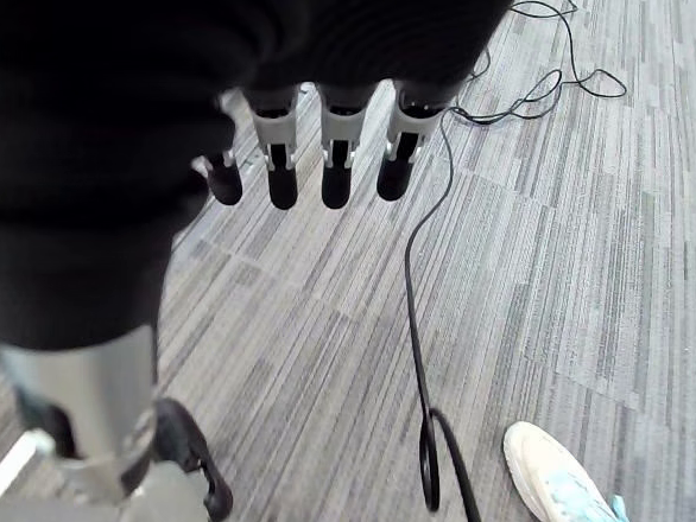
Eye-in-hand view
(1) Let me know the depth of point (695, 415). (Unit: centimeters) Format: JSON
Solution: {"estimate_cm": 65.0}
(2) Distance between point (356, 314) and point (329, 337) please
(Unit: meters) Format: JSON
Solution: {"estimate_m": 0.064}
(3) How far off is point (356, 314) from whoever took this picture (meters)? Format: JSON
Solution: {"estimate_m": 0.646}
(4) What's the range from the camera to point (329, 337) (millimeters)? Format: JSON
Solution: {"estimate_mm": 619}
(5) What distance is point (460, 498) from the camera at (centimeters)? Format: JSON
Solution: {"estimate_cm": 53.2}
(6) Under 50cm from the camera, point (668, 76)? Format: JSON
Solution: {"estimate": false}
